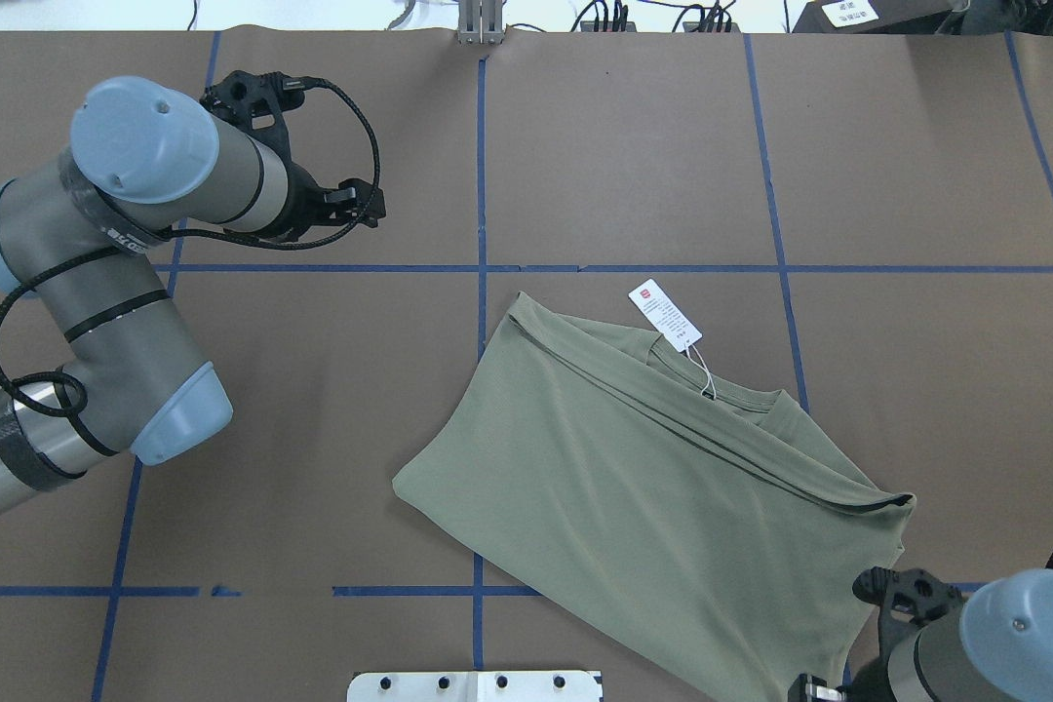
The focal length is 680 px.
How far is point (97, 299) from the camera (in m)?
0.47
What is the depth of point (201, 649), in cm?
73.3
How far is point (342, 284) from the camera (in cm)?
89.0
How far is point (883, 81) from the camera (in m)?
1.02
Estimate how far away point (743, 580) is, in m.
0.76
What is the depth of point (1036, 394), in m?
0.85
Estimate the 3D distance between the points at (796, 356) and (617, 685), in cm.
44.9
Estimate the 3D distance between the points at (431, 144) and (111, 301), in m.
0.59
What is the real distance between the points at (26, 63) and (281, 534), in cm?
81.8
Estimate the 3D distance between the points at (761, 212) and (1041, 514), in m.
0.49
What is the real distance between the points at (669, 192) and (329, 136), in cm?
48.7
